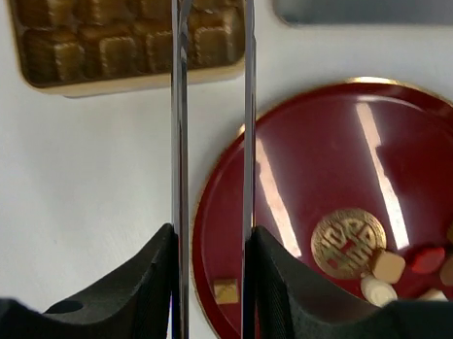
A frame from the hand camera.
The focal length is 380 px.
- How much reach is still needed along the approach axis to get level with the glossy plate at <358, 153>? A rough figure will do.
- 17 cm
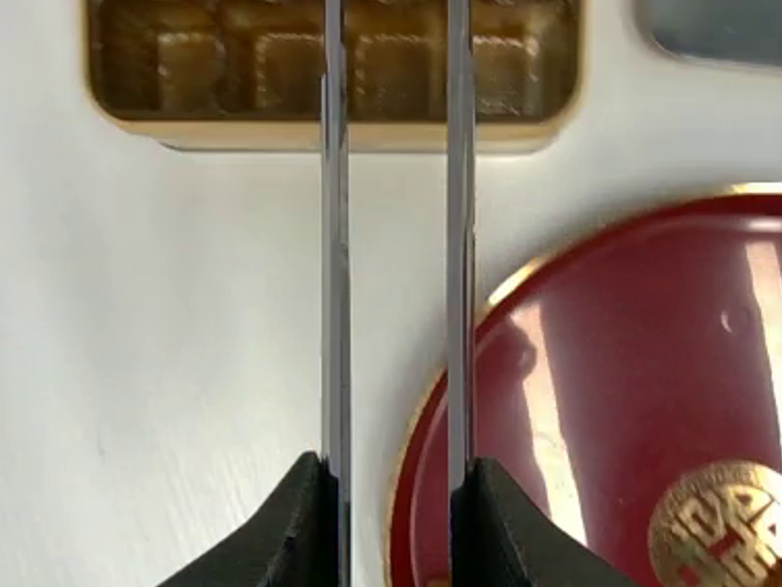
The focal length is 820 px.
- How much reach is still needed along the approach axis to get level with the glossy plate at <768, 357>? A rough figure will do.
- 14 cm
